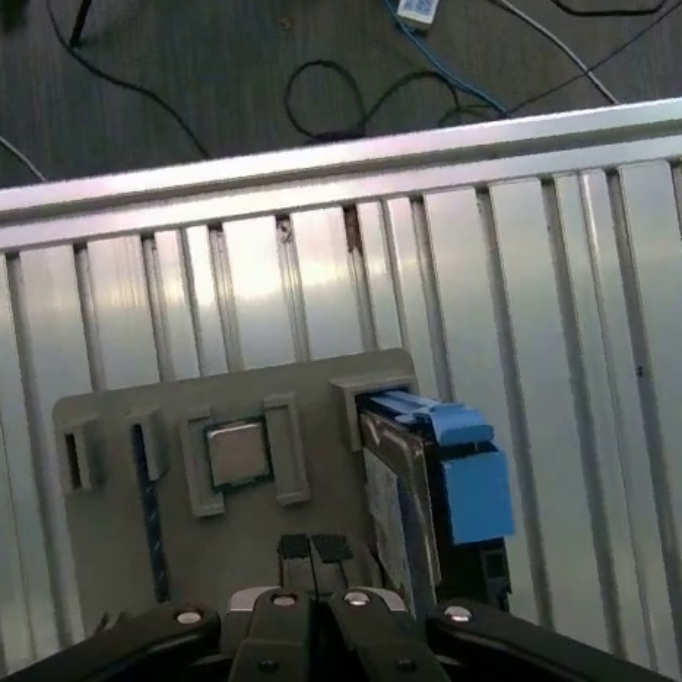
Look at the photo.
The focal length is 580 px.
> Imagine someone sliding the disk over to the holder located at (108, 485). Right or left, in the image?
left
> Quick check: is the square silver chip more than 3 inches wide?
no
> Versus the square silver chip, is the disk further right or further left in the image?
right
